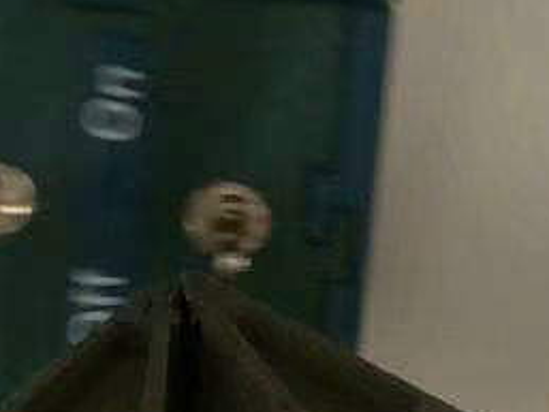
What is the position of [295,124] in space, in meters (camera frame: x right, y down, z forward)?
(0.004, -0.018, 0.207)

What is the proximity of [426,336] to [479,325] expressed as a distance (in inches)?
0.69

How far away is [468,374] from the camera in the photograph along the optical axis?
0.318 meters

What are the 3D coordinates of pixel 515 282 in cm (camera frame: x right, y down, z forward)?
(7.5, 2.4, 31.6)

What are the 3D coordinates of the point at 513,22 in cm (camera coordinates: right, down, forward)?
(7.3, -5.8, 30.3)

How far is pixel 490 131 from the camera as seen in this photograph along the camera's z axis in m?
0.307

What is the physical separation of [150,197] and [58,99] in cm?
3.0

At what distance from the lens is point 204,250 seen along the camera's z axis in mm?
206

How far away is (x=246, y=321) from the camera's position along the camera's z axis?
0.393 ft

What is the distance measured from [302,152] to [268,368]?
10.9 cm

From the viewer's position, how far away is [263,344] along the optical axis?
0.111m

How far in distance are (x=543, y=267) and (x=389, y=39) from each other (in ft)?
0.445

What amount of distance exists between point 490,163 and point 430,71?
0.115ft

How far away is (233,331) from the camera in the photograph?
4.50 inches

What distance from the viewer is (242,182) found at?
206 mm

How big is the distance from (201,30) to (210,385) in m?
0.104

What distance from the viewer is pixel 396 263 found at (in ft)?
1.011

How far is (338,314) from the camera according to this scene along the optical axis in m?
0.215
